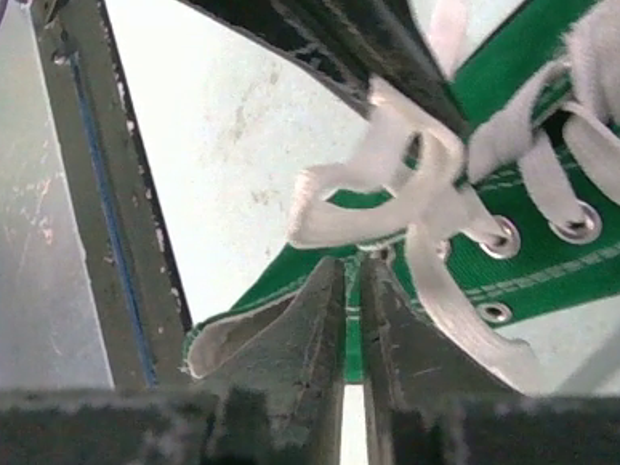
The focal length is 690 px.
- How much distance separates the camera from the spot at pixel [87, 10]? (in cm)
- Approximately 49 cm.
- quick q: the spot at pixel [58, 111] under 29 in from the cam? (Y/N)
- Y.
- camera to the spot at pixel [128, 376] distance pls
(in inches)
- Approximately 19 in.
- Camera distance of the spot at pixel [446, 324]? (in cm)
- Approximately 15 cm.
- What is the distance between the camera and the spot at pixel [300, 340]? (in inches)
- Approximately 4 in.
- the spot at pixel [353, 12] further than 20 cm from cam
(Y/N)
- N.
